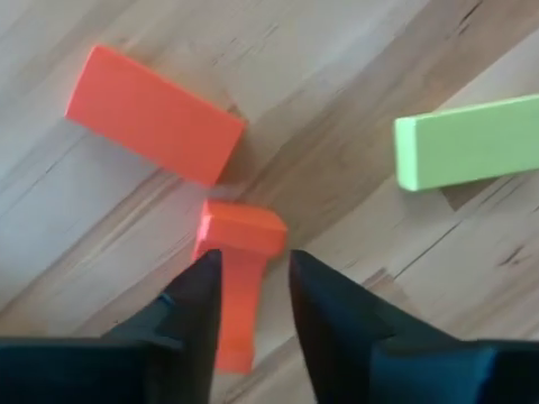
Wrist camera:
[request] Would the horizontal pixel coordinate of the centre be smaller than that of the yellow-green block at <493, 139>?
(A) yes
(B) no
[reply] (A)
[request] Shifting my gaze from the red-orange block at <129, 106> to the yellow-green block at <493, 139> in this shot, do my eyes move right or left?
(A) left
(B) right
[reply] (B)
[request] If the image were rotated a full 360 degrees, which side would the red-orange block at <129, 106> be on, left or right?
(A) right
(B) left
[reply] (B)
